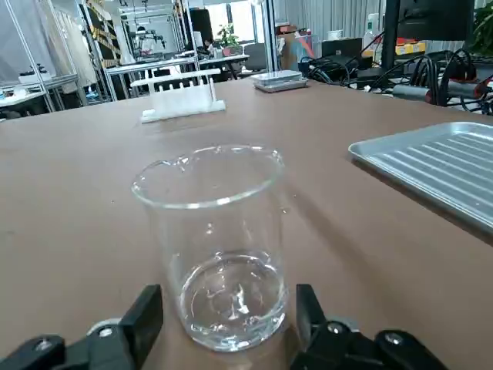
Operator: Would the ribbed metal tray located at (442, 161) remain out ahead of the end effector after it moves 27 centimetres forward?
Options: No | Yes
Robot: No
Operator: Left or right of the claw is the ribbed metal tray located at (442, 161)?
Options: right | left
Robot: right
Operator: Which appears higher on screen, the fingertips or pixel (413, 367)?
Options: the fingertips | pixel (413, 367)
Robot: the fingertips
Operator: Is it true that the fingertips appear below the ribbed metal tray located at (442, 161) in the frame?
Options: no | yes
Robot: yes
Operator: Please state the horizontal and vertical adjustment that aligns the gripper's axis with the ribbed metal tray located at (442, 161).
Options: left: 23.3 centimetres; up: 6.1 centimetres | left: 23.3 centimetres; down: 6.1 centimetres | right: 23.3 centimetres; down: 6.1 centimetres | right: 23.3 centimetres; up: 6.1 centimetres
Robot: right: 23.3 centimetres; up: 6.1 centimetres
